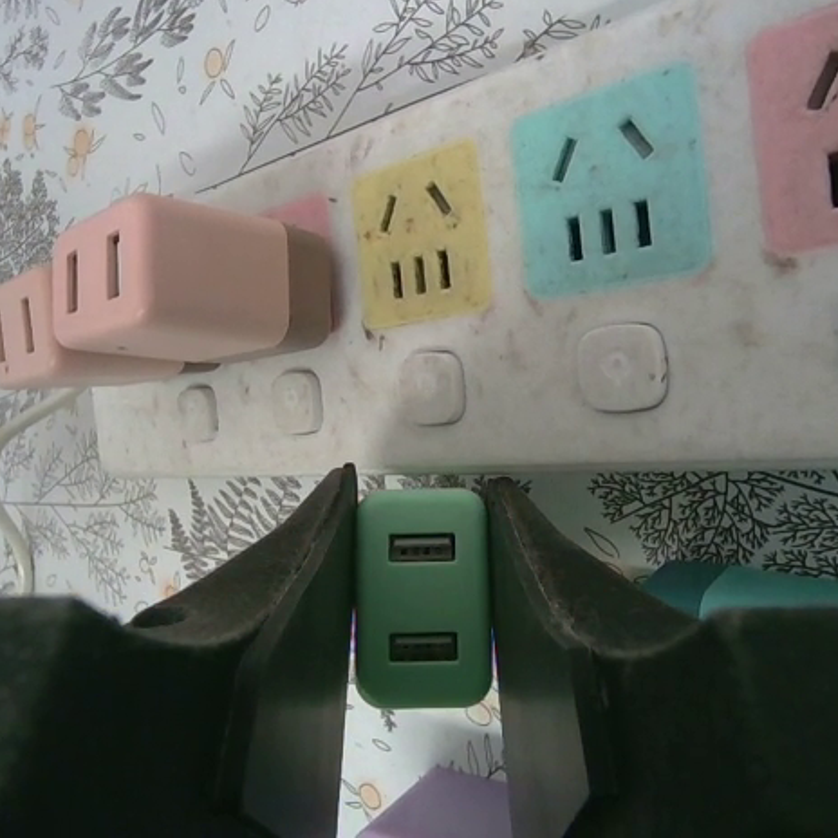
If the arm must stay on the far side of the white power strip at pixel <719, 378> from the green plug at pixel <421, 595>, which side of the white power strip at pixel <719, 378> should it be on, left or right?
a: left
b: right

b

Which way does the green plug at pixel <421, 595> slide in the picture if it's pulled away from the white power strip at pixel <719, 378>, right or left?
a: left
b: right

a

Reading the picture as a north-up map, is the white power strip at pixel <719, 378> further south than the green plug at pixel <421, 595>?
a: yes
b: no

b

